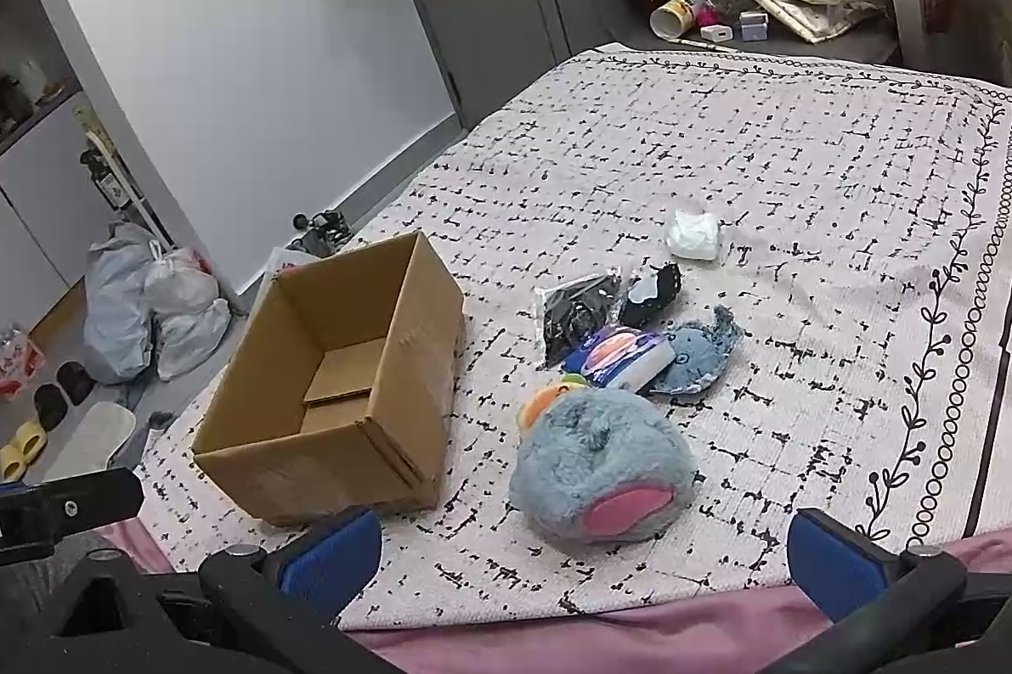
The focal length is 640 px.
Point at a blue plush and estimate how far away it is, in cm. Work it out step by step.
Pixel: (602, 466)
Opposite edges: (516, 456), (693, 480)
Span in pixels = sqrt((693 - 516)^2 + (480 - 456)^2) = 179 px
Real span ≈ 9.7 cm
Distance from the camera = focal length * real span / span in pixels = 640 * 9.7 / 179 = 34.7 cm
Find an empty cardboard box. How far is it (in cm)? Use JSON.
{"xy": [343, 385], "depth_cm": 51.1}
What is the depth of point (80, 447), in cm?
129.9
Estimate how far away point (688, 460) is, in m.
0.342
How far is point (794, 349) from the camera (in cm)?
39.5
